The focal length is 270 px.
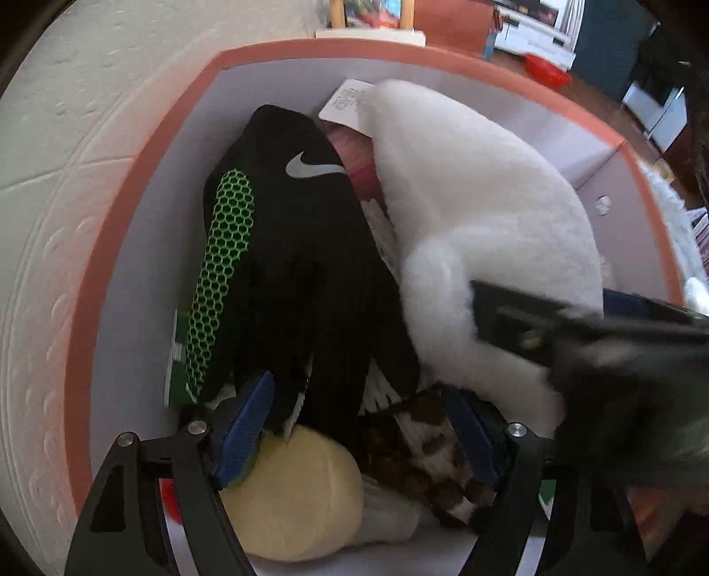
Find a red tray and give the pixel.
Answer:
(547,71)

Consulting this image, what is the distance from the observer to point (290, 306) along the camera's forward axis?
14.4 centimetres

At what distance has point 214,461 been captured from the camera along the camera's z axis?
0.062 m

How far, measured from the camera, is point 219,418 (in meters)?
0.080

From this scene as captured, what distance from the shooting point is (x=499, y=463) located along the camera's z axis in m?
0.063

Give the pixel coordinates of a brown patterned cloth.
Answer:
(421, 457)

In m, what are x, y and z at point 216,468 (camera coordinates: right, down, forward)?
(-0.040, 0.051, 0.060)

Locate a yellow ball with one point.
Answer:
(301,492)

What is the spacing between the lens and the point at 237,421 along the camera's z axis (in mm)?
80

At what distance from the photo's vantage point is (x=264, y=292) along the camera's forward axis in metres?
0.143

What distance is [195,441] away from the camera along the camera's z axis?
0.066 m

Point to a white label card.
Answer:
(346, 104)

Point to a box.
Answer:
(146, 146)

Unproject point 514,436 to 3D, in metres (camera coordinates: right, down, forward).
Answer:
(0.053, 0.046, 0.067)

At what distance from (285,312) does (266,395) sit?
0.048 metres

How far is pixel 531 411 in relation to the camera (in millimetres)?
78
